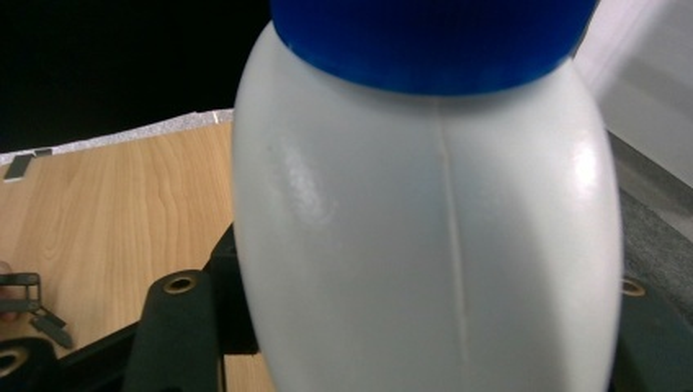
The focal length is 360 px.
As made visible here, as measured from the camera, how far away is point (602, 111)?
140.7cm

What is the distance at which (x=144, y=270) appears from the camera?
365mm

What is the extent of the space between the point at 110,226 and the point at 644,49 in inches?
63.93

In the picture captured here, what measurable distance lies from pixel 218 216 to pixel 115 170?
0.171 meters

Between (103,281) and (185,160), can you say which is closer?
(103,281)

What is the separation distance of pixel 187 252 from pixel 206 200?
0.076 metres

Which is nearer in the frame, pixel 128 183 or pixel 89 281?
pixel 89 281

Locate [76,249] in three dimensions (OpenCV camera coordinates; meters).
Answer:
(-0.292, 0.057, 0.382)

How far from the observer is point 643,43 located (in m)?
1.214

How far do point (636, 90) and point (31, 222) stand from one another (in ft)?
5.602

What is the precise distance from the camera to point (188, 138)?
51.2cm

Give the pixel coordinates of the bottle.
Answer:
(425, 237)

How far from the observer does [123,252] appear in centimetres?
38.0

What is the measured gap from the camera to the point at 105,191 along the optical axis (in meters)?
0.438

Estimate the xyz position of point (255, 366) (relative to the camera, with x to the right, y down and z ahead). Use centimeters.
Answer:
(-7.6, 14.5, 30.2)

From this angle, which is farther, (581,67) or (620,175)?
(581,67)

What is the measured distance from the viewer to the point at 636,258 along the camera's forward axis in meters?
1.081

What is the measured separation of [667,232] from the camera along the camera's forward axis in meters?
1.147
